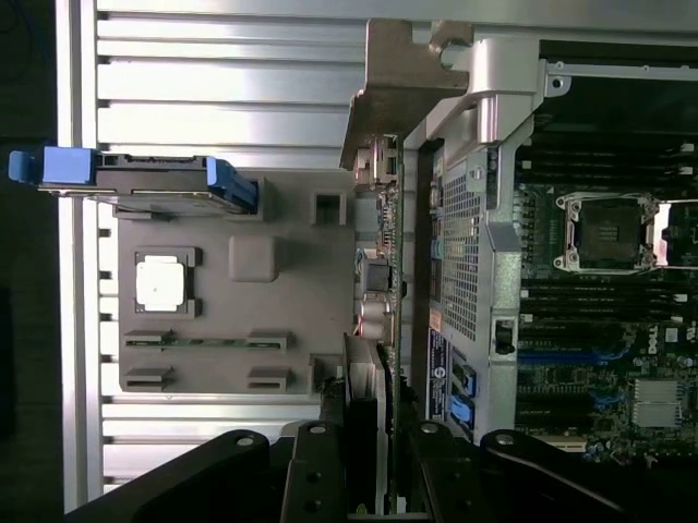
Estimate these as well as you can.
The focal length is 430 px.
* **farther of the case wall @ (462, 251) and the silvery bracket @ (399, 86):** The case wall
* **less depth (the spot at (695, 302) vs the spot at (597, 120)):** The spot at (597, 120)
* **sensor-to-spot at (343, 319) distance:** 405 mm
* **farther from lens, the spot at (460, 172) or the spot at (238, 303):** The spot at (238, 303)
* **measured depth of the spot at (437, 202):** 369 mm
